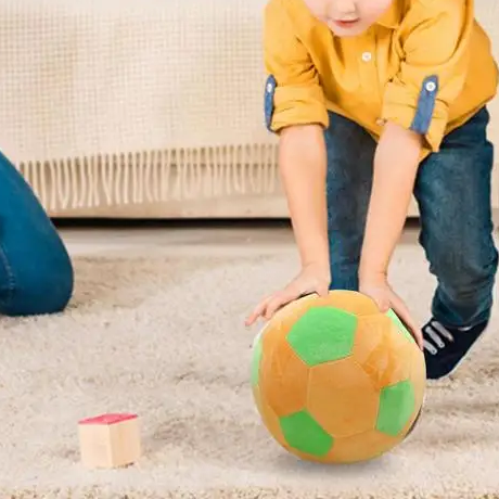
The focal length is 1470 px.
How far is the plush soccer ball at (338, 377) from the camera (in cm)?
143.8
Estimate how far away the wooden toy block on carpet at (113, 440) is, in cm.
149.5
